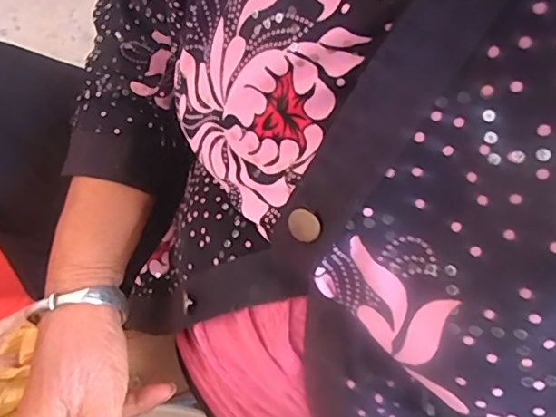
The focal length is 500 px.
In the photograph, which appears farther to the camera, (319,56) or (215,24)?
(215,24)

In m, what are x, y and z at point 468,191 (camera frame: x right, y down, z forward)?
(0.059, -0.006, 0.164)

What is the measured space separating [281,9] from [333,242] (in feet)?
0.29

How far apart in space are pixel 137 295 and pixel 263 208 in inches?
7.91

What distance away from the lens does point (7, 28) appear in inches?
40.99

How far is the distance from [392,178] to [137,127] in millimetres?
190

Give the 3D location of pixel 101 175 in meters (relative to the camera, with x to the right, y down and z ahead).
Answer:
(-0.110, -0.021, 0.301)

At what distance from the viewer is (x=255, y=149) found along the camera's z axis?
0.698 feet

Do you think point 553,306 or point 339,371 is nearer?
point 553,306

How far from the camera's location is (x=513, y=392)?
180 mm

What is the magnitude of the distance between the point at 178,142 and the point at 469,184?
214mm

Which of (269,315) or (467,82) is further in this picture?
(269,315)

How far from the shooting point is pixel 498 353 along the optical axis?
17.4cm

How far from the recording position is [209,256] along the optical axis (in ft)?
0.88

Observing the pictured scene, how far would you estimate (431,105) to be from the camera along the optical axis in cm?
15.9

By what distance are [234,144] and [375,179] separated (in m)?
0.07

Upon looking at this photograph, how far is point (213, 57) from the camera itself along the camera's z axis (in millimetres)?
216

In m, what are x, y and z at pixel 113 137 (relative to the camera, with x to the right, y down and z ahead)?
(-0.103, -0.045, 0.301)

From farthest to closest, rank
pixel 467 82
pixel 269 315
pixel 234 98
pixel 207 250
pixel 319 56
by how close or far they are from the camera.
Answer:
pixel 207 250
pixel 269 315
pixel 234 98
pixel 319 56
pixel 467 82

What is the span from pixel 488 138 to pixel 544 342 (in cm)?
6.6

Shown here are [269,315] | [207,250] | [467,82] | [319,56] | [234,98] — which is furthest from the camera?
[207,250]

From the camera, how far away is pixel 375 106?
0.16 meters

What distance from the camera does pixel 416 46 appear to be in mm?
149
